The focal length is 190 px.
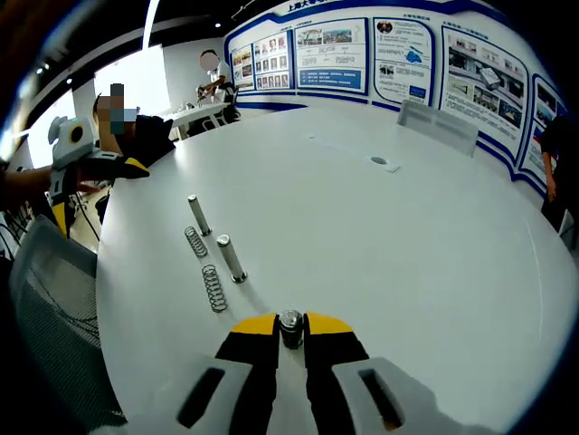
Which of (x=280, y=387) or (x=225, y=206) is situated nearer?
(x=280, y=387)

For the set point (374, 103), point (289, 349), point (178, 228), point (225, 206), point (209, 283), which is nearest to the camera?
point (289, 349)

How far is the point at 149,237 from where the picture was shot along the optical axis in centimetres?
23.5

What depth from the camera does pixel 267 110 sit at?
3174 millimetres

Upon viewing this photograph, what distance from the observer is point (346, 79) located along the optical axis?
5.797 feet

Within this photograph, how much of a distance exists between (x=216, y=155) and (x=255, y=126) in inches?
11.39

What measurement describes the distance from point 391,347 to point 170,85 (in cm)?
487.4

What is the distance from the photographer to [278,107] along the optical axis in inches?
115.11

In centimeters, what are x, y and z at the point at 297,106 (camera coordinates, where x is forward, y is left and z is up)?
(261.5, -6.8, 185.4)

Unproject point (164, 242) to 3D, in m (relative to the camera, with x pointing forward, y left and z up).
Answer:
(0.228, 0.184, -0.026)

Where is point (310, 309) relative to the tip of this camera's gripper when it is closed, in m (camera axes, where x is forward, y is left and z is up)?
(0.035, -0.012, -0.016)

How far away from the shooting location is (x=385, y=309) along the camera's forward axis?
0.503ft

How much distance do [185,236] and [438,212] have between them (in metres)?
0.39

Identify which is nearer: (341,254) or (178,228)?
(341,254)

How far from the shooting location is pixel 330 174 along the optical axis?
1.125ft

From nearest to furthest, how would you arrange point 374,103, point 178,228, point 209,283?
point 209,283, point 178,228, point 374,103

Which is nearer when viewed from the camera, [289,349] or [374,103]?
[289,349]

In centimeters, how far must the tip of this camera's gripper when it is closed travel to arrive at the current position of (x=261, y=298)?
5.7

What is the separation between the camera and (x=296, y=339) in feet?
0.39

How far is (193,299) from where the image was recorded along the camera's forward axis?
16.7 centimetres

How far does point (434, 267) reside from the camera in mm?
180

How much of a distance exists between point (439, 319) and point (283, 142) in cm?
50.6

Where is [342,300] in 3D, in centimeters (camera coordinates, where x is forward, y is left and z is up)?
(16.6, -4.7, -7.2)

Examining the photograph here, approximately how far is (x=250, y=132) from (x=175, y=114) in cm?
264.2

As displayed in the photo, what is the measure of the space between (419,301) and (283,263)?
15.3 cm

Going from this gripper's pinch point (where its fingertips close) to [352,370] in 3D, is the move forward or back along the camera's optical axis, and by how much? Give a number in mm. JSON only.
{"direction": "back", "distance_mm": 77}

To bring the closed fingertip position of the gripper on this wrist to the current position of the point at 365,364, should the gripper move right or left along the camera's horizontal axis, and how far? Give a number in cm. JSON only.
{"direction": "right", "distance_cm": 2.1}
